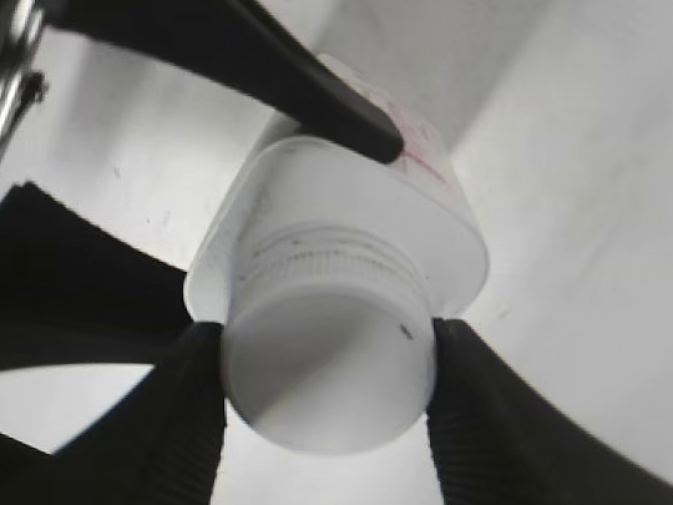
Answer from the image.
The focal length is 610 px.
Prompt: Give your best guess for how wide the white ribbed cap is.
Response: 3.5 centimetres.

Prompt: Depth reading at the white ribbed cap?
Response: 10.3 centimetres.

